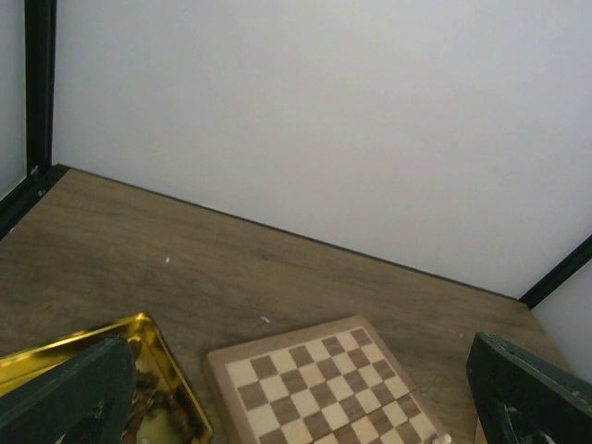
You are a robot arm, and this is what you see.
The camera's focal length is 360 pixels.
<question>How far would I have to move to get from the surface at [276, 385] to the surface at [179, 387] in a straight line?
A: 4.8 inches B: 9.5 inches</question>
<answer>A</answer>
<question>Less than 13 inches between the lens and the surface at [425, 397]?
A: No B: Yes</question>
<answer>A</answer>
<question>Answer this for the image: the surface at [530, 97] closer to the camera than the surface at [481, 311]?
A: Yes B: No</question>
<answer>A</answer>
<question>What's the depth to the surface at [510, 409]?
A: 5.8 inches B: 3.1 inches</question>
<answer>B</answer>
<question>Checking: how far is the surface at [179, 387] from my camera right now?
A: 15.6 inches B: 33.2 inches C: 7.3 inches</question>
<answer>A</answer>
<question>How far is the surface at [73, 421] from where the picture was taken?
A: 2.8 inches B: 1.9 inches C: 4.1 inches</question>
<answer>A</answer>
